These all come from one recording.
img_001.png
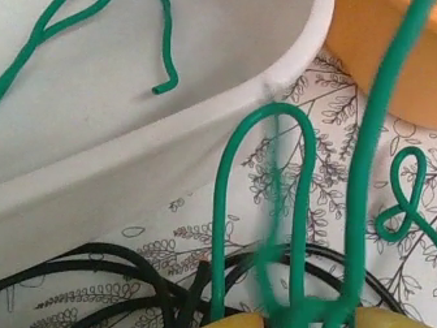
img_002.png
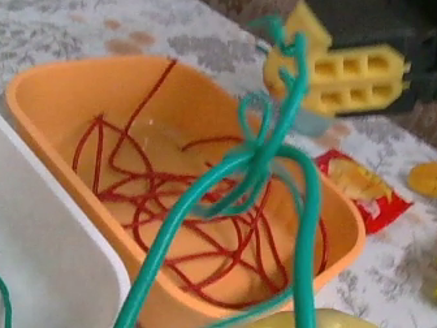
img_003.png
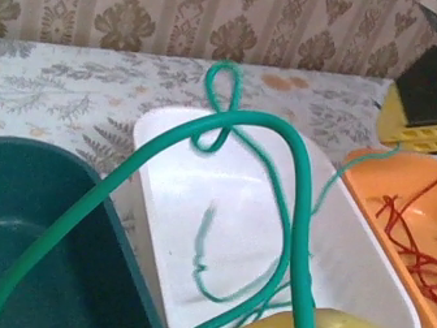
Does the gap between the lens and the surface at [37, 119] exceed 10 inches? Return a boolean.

true

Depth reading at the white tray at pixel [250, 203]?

17.6 inches

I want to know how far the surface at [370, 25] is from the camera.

28.8 inches

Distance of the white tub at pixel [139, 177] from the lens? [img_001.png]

5.0 inches

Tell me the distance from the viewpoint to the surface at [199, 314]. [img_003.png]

13.6 inches

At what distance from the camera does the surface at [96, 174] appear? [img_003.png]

12.8 inches

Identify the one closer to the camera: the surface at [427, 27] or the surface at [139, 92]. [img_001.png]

the surface at [427, 27]

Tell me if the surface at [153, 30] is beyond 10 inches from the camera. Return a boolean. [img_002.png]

true

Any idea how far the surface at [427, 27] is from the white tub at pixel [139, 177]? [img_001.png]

3.4 inches

